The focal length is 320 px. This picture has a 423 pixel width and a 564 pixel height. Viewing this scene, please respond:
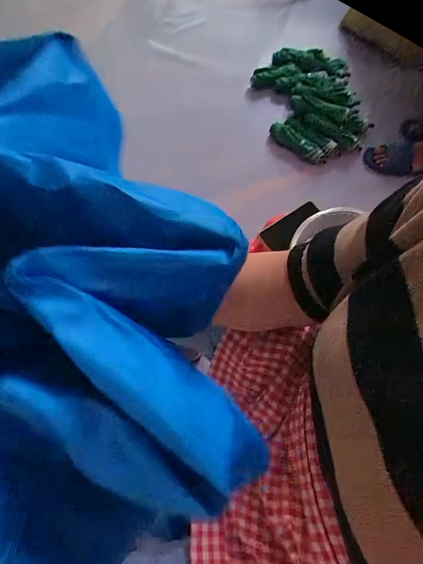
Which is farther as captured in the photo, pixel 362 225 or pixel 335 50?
pixel 335 50

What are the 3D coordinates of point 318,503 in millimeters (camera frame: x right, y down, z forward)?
(101, 209, 299)

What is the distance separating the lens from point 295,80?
1174mm

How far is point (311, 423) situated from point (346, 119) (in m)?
1.119

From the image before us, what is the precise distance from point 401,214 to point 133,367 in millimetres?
241

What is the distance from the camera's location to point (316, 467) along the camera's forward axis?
0.313 m

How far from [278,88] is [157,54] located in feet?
1.455

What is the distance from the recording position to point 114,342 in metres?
0.157

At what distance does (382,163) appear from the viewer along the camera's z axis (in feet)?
4.147

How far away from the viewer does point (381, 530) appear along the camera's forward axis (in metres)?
0.219

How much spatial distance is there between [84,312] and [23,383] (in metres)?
0.039

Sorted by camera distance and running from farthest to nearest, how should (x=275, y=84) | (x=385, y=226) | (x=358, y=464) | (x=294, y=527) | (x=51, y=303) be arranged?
(x=275, y=84) → (x=294, y=527) → (x=385, y=226) → (x=358, y=464) → (x=51, y=303)

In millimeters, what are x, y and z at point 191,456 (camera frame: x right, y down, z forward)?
(-9, 79, 144)

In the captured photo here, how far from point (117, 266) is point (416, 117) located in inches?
57.09

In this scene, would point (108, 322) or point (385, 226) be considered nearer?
point (108, 322)

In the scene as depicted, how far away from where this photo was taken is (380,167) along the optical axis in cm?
128.0

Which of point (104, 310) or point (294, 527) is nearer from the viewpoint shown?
point (104, 310)

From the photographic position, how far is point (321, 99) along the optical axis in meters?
1.095

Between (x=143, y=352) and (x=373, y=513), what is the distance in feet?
0.677

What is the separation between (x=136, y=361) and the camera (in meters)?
0.159

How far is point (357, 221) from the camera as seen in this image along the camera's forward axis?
318 mm

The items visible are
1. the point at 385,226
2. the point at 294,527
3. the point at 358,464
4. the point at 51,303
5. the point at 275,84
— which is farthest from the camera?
the point at 275,84

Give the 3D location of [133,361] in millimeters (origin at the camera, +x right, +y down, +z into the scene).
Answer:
(-39, 40, 159)
